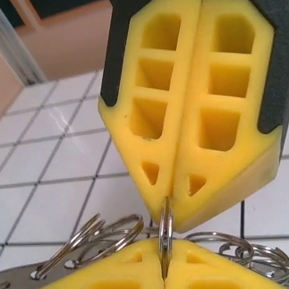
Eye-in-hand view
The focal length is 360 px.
Which of the two, the spot at (253,12) or the spot at (36,118), is further from the camera?
=> spot at (36,118)
Which of the two, the spot at (141,246) or the spot at (90,34), is further from the camera?
=> spot at (90,34)
Which of the two, the spot at (196,246) or the spot at (79,123), is further from the camera?
=> spot at (79,123)
Let me know whether the spot at (132,156) is farther from the camera than 5 cm.
=> Yes
Determine the distance from the spot at (253,12) to the spot at (79,123). Use centimeters. Round it. Digits only.
=> 54
